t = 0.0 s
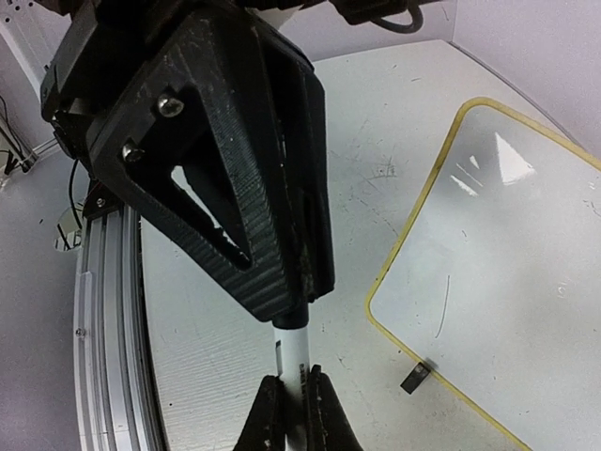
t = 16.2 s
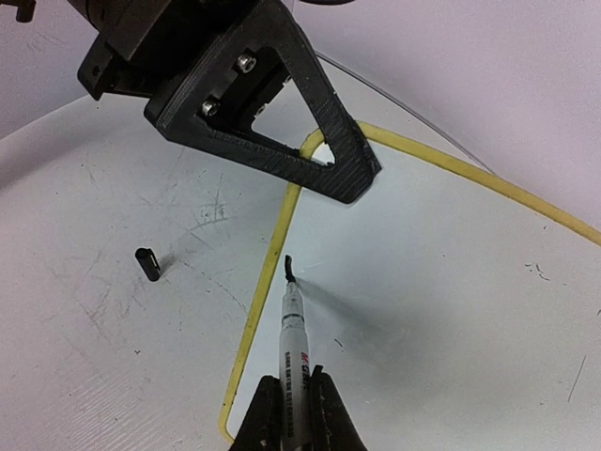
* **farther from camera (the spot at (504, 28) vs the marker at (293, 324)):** the spot at (504, 28)
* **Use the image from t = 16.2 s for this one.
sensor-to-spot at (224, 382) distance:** 23 centimeters
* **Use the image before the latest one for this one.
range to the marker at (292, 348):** 9 centimeters
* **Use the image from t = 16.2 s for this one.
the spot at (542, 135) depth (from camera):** 37 centimeters
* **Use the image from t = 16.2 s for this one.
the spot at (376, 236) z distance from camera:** 12 centimeters
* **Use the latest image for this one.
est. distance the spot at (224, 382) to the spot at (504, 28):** 55 centimeters
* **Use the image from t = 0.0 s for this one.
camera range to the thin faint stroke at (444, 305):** 22 centimeters
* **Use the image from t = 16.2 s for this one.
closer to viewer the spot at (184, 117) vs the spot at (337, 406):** the spot at (337, 406)
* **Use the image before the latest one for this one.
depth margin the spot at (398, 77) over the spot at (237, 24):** 48 centimeters
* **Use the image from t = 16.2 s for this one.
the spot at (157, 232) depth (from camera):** 30 centimeters
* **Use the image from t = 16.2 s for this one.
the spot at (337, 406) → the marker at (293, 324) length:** 4 centimeters
